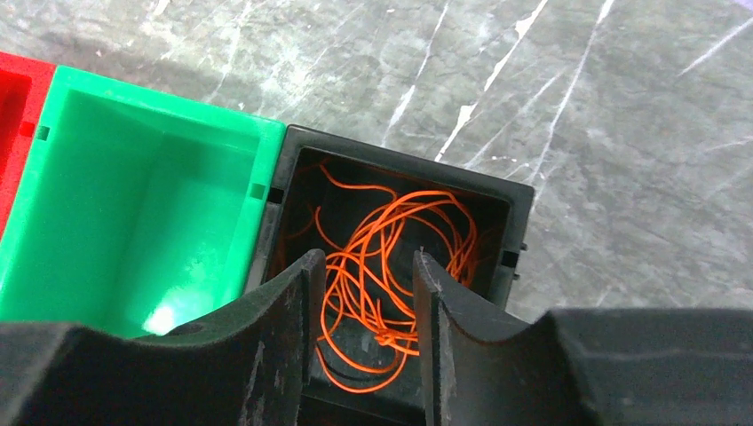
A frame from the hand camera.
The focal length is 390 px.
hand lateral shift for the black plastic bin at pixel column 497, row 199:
right 2.3 inches
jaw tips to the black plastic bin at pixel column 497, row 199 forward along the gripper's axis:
1.4 inches
